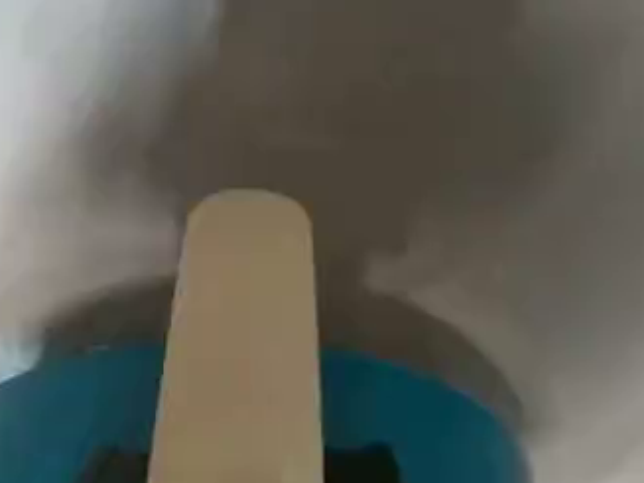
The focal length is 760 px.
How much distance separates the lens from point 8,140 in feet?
0.67

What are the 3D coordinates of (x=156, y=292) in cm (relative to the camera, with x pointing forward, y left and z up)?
(24.5, 5.4, -1.7)

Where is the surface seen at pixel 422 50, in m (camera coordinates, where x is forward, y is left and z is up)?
(0.188, -0.024, 0.047)

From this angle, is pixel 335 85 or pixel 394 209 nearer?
pixel 335 85

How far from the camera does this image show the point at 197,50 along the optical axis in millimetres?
186

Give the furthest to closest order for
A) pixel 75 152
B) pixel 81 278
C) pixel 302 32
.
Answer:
pixel 81 278 → pixel 75 152 → pixel 302 32

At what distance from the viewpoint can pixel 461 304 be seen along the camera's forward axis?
253 millimetres

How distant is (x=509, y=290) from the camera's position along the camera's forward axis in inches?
9.79

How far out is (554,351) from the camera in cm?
27.1

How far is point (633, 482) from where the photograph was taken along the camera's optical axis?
0.33 meters

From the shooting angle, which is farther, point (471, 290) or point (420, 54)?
point (471, 290)

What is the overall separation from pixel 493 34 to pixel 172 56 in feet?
0.26

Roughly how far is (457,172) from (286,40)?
6.3cm

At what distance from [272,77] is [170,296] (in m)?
0.09

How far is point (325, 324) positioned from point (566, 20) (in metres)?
0.12

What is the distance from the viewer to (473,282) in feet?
0.81

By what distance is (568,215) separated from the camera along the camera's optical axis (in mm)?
227

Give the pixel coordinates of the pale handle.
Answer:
[233, 411]
